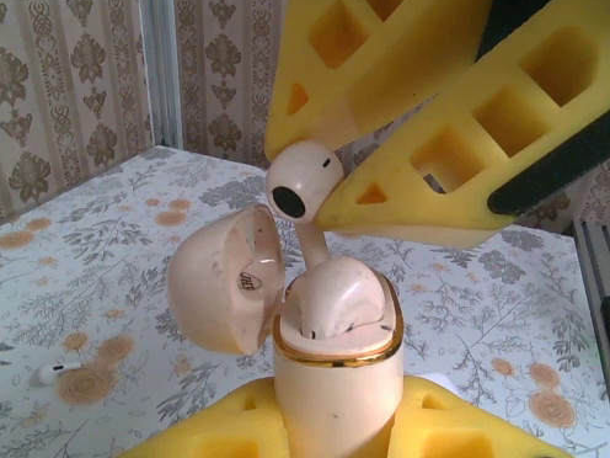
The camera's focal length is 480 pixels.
**Who's farther from the camera here, the surface at (20, 296) or the pale pink gold-rimmed charging case at (337, 344)?
A) the pale pink gold-rimmed charging case at (337, 344)
B) the surface at (20, 296)**
B

**How far is the small white plastic earbud at (301, 169) from where the picture was taken?
A) 9.3 cm
B) 19.6 cm**
A

**Camera distance of the surface at (281, 376)?
A) 12.9 cm
B) 38.2 cm
C) 7.5 cm
D) 22.2 cm**
C

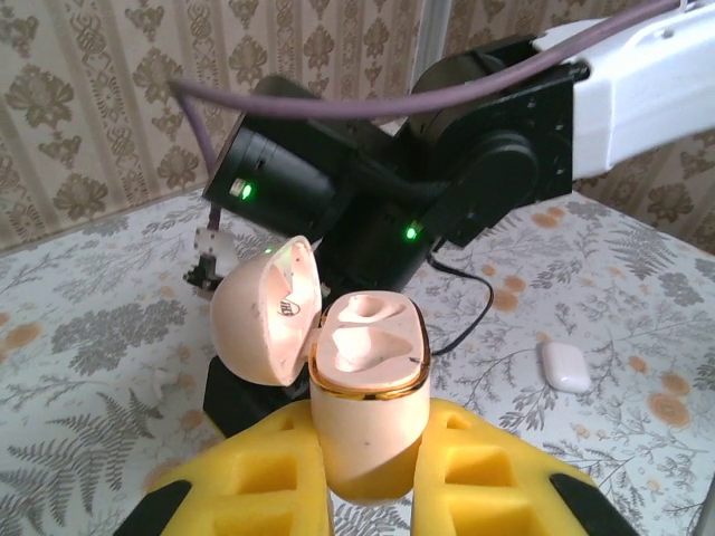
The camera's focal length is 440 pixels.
**Who's farther from the camera here, the pale pink charging case at (369, 431) or the surface at (399, 47)?
A) the pale pink charging case at (369, 431)
B) the surface at (399, 47)**
B

**How far is the earbud at (564, 365) from where the picture was taken?
A) 13.8 cm
B) 24.9 cm
C) 45.1 cm
D) 7.6 cm**
C

**Camera distance of the surface at (366, 56)?
A) 57.6 cm
B) 39.9 cm
C) 83.3 cm**
C

